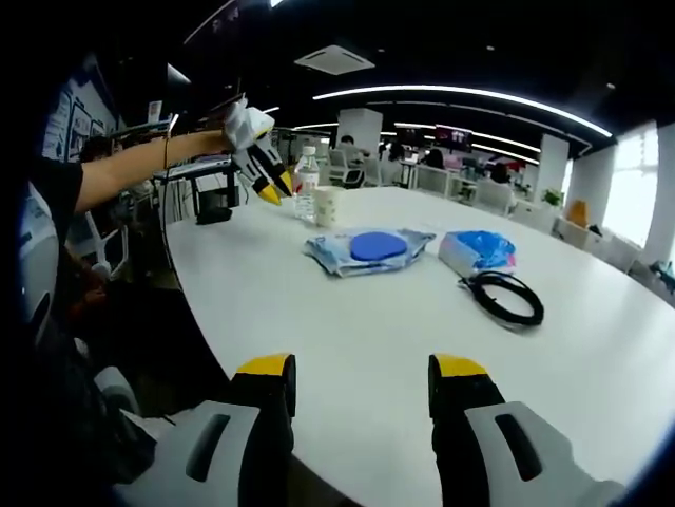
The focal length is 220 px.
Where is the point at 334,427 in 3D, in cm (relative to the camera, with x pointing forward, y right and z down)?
(12.6, -1.6, 12.1)

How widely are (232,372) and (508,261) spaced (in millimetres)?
444

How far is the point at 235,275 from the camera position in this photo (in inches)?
11.38

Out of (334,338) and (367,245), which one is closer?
(334,338)

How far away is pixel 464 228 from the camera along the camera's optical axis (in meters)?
0.620

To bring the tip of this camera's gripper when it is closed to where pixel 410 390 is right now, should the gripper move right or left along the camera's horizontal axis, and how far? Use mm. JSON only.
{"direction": "right", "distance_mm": 34}

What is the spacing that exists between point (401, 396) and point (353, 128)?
624.9 cm

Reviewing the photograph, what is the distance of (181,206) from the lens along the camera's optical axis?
1.445 meters

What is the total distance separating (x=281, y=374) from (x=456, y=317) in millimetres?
230

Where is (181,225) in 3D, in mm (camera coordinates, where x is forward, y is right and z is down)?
(447, -456, -85)

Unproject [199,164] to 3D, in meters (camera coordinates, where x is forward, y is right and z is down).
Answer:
(0.599, -0.558, -0.335)

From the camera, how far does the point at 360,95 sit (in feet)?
16.018

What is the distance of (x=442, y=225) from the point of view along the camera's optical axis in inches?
24.43

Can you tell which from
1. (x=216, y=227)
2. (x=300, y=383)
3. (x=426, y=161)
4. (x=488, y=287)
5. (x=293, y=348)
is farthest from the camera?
(x=426, y=161)

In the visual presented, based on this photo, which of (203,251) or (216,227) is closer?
(203,251)

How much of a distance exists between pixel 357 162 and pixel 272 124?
11.631 feet

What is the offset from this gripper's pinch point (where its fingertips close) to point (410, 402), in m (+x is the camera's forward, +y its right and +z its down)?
(0.021, 0.032, 0.061)

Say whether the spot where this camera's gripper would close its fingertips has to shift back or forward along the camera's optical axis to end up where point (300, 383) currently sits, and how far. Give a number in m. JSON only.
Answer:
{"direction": "forward", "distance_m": 0.030}

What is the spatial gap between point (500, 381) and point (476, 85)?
4.566 metres

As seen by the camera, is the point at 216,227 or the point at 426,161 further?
the point at 426,161

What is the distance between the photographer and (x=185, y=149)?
0.870 feet

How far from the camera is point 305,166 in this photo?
0.485m

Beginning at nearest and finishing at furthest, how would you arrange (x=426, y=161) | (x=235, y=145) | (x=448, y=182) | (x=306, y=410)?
(x=306, y=410) → (x=235, y=145) → (x=448, y=182) → (x=426, y=161)

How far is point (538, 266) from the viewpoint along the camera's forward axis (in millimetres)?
429

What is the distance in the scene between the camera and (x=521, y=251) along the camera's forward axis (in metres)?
0.510

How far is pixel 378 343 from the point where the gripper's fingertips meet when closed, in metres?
0.086

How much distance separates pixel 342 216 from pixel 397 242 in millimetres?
235
